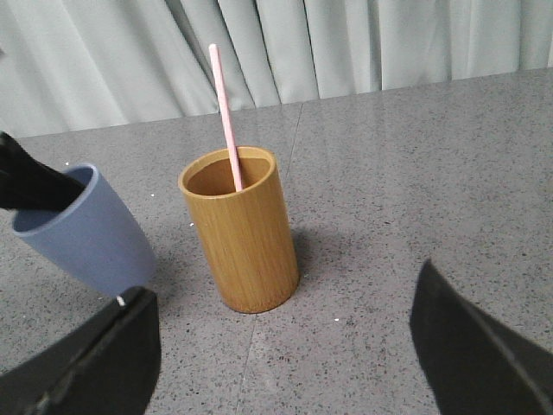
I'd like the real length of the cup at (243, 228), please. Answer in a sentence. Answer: It's about 150 mm long.
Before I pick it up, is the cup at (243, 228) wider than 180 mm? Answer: No
